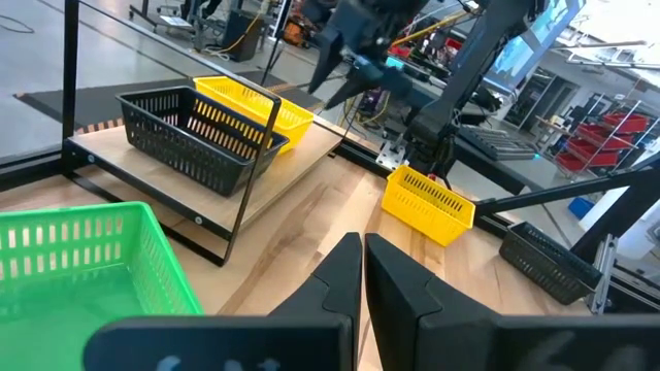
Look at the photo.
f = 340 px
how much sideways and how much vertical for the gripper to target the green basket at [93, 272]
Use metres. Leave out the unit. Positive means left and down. 0.210, 0.104
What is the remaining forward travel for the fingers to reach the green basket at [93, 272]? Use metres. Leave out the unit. 0.137
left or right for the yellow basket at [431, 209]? right
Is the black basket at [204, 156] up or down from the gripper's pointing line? down
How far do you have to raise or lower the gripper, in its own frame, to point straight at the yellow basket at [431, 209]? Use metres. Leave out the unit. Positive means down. 0.156
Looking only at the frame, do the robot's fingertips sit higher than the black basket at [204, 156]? no
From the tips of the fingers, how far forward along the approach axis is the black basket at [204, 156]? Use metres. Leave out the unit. 0.225
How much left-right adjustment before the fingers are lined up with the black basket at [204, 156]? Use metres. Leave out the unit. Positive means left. 0.138
